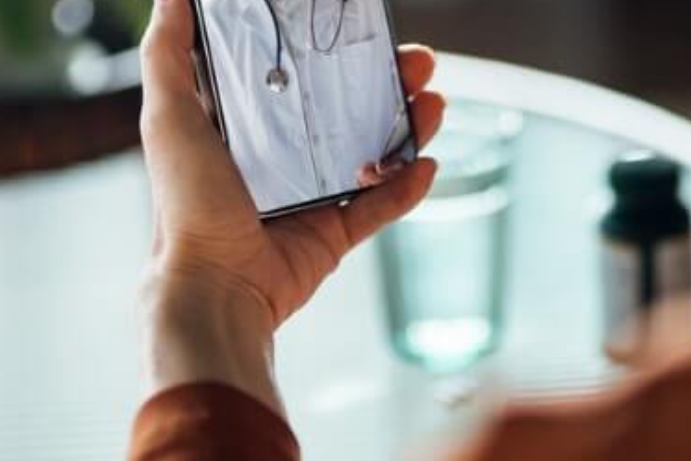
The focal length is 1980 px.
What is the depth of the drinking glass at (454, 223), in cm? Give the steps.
Opposite edges: (455, 99), (433, 373)
Actual size ≈ 15.1 cm
Size in the image = √((455 - 433)² + (373 - 99)²) = 275 px
Distance from the camera = focal length × actual size / size in the image = 1980 × 15.1 / 275 = 108.7 cm
